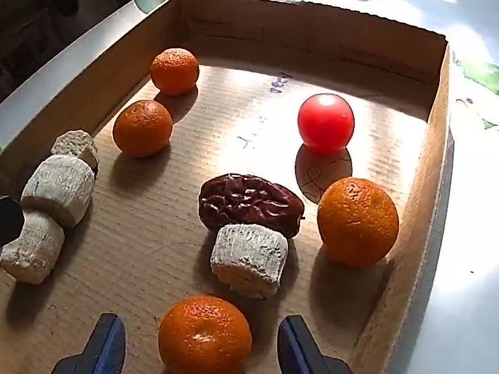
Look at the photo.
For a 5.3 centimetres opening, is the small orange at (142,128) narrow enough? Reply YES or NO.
YES
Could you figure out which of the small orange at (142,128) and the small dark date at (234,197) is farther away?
small orange
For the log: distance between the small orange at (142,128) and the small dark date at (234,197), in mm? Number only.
74
